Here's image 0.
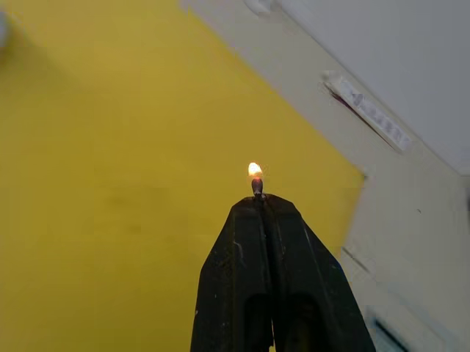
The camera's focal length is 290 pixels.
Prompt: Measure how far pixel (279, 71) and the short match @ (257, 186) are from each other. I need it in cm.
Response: 35.0 cm

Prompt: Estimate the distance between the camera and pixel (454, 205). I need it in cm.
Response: 50.8 cm

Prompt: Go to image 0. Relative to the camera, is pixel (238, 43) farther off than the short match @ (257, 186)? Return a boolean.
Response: true

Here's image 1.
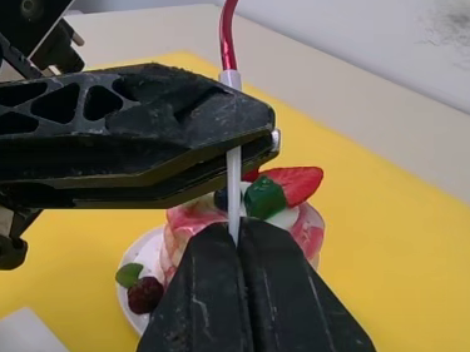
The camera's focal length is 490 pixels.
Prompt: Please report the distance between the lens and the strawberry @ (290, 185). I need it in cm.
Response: 25.4 cm

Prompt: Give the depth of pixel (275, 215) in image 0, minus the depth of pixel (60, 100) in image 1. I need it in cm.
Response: -2.5 cm

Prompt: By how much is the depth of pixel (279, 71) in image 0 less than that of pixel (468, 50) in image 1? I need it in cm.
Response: 25.6 cm

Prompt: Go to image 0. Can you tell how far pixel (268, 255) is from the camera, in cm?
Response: 7.0 cm

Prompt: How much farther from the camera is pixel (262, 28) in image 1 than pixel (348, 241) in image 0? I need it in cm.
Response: 55.5 cm

